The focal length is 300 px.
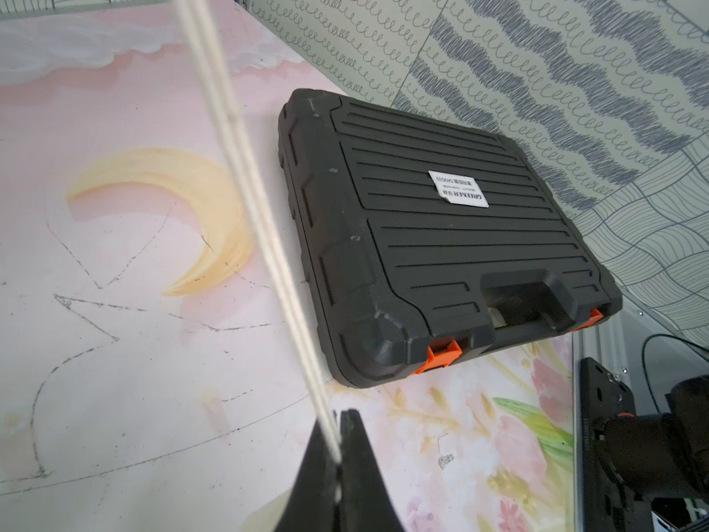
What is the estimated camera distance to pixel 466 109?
0.488 metres

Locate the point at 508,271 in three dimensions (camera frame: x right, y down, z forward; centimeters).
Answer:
(14.6, 0.4, 29.4)

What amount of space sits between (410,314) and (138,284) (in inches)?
8.01

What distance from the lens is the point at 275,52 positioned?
45.1 centimetres

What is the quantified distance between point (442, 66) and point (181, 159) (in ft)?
1.338

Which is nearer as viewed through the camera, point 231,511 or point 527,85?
point 231,511

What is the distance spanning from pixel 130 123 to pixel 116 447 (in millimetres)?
269

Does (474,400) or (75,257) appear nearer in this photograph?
(75,257)

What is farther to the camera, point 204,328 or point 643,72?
point 643,72

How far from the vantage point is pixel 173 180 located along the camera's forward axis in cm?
27.1

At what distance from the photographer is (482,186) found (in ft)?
1.166

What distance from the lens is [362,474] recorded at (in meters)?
0.069

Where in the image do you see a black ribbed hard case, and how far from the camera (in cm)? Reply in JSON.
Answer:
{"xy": [448, 240], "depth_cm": 27.7}

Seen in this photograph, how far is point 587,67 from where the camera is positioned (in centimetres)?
39.9

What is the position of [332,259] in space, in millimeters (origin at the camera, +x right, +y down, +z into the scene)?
(-18, -5, 229)

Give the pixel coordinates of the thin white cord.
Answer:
(250, 184)

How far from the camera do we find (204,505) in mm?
179

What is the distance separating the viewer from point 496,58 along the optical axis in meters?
0.434

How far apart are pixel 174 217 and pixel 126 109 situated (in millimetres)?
132
